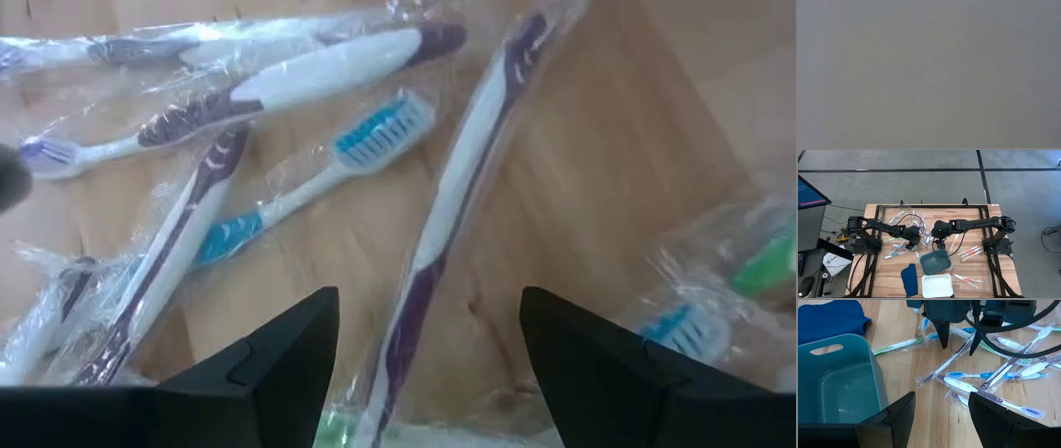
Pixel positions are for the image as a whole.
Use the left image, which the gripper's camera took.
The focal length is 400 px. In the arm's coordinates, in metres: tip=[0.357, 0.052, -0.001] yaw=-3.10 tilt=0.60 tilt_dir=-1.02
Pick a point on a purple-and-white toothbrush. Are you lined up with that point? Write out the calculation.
Purple-and-white toothbrush: pixel (463, 198)
Spot straight below the gripper: (437, 298)
Error right in the picture ≈ 0.007 m
Error up in the picture ≈ 0.028 m
Picture right, in the arm's axes = (cos(yaw), sin(yaw)) = (cos(-3.10), sin(-3.10)) = (-0.999, -0.042)
Picture up, in the arm's axes = (-sin(yaw), cos(yaw)) = (0.042, -0.999)
Move = error right × picture right + error up × picture up = 0.007 × (-0.999, -0.042) + 0.028 × (0.042, -0.999) = (-0.006, -0.028) m
Target = tip + move = (0.357, 0.052) + (-0.006, -0.028) = (0.351, 0.024) m
Length of the move = √((-0.006)² + (-0.028)²) = 0.029 m
Lined up (within 0.02 m)? 0.029 ≥ 0.02, so no
